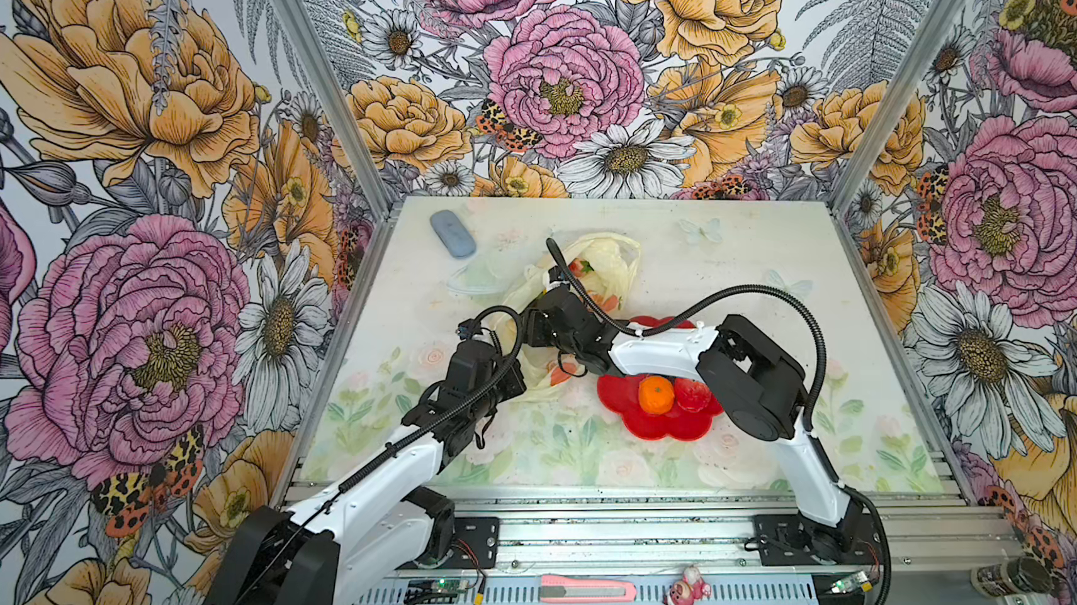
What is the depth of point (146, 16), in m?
0.61
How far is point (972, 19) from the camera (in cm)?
84.4
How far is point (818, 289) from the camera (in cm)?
107.9
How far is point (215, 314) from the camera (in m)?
0.72
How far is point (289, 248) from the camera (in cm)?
89.9
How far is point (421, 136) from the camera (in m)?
1.12
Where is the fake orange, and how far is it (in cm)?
(656, 395), 86.6 cm
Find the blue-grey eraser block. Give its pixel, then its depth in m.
(446, 224), 1.156 m
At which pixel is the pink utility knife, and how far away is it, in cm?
(554, 590), 70.6 cm
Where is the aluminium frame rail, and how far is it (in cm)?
(539, 526), 78.9 cm
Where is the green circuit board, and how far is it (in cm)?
(420, 592), 73.8 cm
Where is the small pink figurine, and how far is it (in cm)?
(683, 593), 69.0 cm
